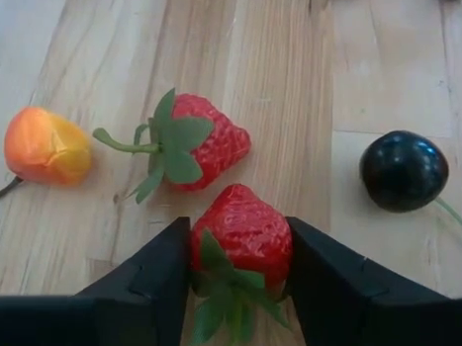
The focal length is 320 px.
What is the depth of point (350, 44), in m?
0.134
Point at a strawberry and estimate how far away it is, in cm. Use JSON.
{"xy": [239, 237], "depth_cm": 8.4}
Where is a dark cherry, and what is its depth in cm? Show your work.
Position in the image: (404, 170)
Edges: (385, 134), (422, 207)
Span in pixels = sqrt((422 - 385)^2 + (207 - 134)^2) = 82 px
Physical span: about 2.4 cm
Distance = focal length * physical span / span in pixels = 320 * 2.4 / 82 = 9.4 cm
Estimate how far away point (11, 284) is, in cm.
11.5
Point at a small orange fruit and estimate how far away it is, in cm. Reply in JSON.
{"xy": [47, 144], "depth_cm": 10.6}
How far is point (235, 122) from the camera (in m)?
0.127
